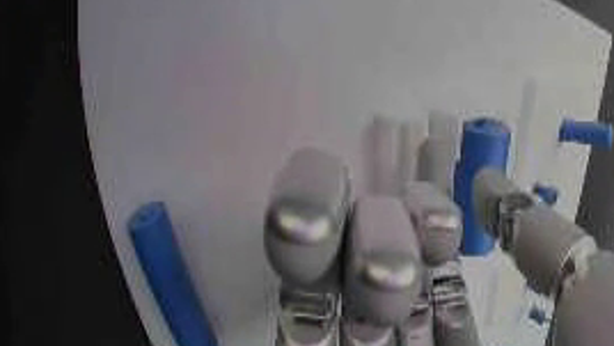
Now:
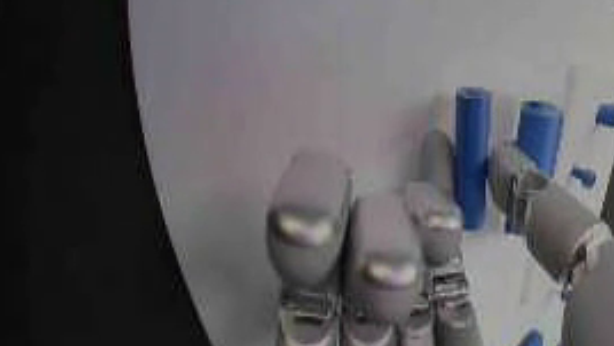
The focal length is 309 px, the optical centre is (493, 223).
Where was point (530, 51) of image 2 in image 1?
[484, 73]
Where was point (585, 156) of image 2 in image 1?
[548, 174]
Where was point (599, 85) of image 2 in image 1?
[566, 104]
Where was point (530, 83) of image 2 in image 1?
[486, 103]
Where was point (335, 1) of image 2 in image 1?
[280, 34]
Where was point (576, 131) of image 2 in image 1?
[534, 150]
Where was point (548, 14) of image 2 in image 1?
[504, 36]
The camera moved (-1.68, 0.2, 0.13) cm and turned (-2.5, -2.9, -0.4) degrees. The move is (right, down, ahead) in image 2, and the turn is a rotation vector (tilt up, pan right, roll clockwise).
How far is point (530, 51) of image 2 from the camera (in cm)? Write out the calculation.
In image 1: (484, 73)
Lens distortion: too large to triangulate
Depth by eye ~ 16.1 cm
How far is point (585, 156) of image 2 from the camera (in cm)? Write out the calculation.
In image 1: (548, 174)
Lens distortion: too large to triangulate
Depth by eye ~ 26.9 cm
